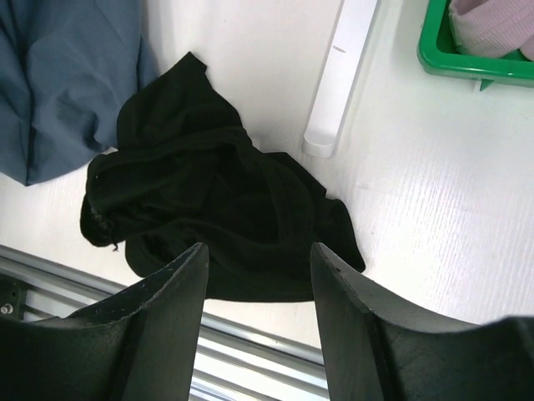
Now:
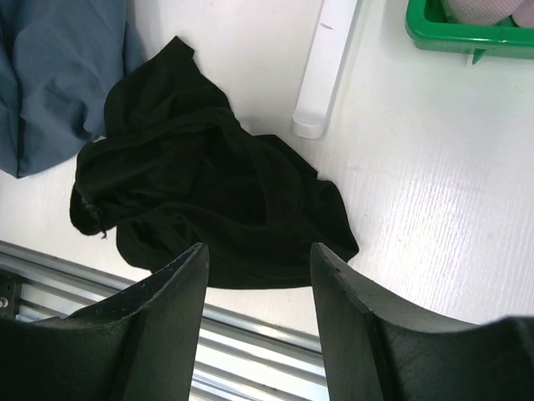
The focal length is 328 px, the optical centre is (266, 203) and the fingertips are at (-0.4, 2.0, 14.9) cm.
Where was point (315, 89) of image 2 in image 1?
[327, 110]
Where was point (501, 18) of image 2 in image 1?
[510, 51]
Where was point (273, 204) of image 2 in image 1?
[285, 223]
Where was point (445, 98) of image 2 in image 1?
[453, 122]
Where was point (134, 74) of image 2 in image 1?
[148, 89]
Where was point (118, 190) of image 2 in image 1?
[130, 203]
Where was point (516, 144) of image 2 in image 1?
[519, 168]
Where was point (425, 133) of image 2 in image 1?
[432, 155]
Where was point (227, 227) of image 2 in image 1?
[238, 243]
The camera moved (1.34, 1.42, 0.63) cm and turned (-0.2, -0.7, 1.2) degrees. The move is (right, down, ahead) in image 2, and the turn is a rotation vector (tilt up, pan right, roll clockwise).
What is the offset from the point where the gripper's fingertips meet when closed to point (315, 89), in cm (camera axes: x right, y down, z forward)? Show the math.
Same point in image 1: (327, 110)
Lens distortion: small
Corrected for the turn = (327, 110) rotated by (0.2, 0.7, -1.2) degrees = (329, 107)
Disparity in y = 107 - 89 = 18 px
Pixels from centre = 107 - 203 = -96 px
Depth = (focal length × move down - pixels from centre × move ahead) / disparity = (328 × 1.42 - (-96) × 0.63) / 18 = (465.76 - (-60.48)) / 18 = 526.24 / 18 = 29.2 cm
Right of the camera = (x - centre x) × depth / focal length = (315 - 266) × 29.2 / 328 = 4.4 cm
Down from the camera = (y - centre y) × depth / focal length = (89 - 203) × 29.2 / 328 = -10.1 cm
Offset = (right, down, depth) - fingertips = (4.4, -10.1, 29.2) - (-0.4, 2.0, 14.9) = (4.8, -12.1, 14.3) cm
Between the fingers? no
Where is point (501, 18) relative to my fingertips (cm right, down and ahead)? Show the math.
Same point in image 1: (510, 51)
Lens distortion: small
Corrected for the turn = (510, 51) rotated by (0.2, 0.7, -1.2) degrees = (513, 43)
Disparity in y = 43 - 18 = 25 px
Pixels from centre = 43 - 203 = -160 px
Depth = (focal length × move down - pixels from centre × move ahead) / disparity = (328 × 1.42 - (-160) × 0.63) / 25 = (465.76 - (-100.8)) / 25 = 566.56 / 25 = 22.7 cm
Right of the camera ≈ 16.5 cm
Down from the camera ≈ -12.9 cm
Offset = (right, down, depth) - fingertips = (16.5, -12.9, 22.7) - (-0.4, 2.0, 14.9) = (16.9, -14.9, 7.8) cm
Between the fingers? no
